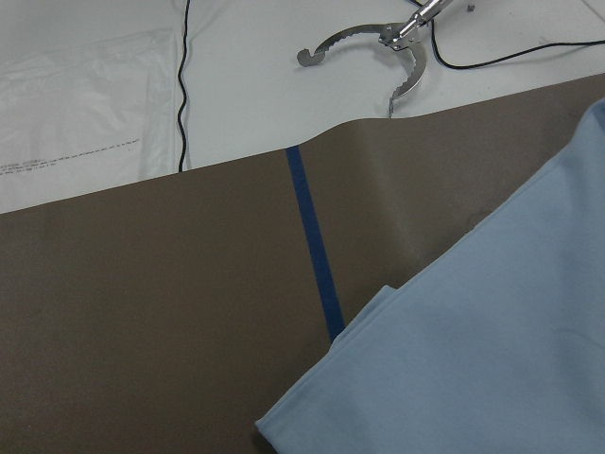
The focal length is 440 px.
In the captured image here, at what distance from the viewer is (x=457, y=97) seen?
497 mm

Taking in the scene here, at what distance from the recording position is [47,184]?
0.499 meters

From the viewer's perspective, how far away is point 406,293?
248 millimetres

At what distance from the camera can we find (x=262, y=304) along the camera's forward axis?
0.883ft

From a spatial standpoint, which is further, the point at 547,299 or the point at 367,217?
the point at 367,217

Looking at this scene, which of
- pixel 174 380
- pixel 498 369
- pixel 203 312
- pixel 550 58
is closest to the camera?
pixel 498 369

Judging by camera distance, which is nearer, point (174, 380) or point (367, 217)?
point (174, 380)

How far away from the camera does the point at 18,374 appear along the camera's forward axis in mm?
265

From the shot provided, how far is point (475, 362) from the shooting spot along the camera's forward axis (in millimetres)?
233

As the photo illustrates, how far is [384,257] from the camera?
27.5 centimetres

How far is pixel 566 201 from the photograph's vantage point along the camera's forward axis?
0.910 feet

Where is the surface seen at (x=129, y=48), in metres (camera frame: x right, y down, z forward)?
(-0.247, -0.257, 0.624)

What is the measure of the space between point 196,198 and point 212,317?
0.096 meters

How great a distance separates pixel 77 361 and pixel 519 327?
25.7cm

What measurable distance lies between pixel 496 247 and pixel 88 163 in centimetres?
44.8

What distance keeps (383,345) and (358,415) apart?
3.8 centimetres

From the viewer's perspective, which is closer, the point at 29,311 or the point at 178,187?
the point at 29,311

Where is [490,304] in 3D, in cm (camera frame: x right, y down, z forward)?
(10.5, 4.2, 24.6)

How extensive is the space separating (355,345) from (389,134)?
0.166 metres

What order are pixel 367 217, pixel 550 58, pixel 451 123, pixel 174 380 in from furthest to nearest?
1. pixel 550 58
2. pixel 451 123
3. pixel 367 217
4. pixel 174 380

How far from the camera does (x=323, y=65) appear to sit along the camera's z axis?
0.551m

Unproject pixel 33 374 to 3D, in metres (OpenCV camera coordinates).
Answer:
(-0.162, 0.087, 0.264)

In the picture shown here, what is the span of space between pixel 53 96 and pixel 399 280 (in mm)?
549
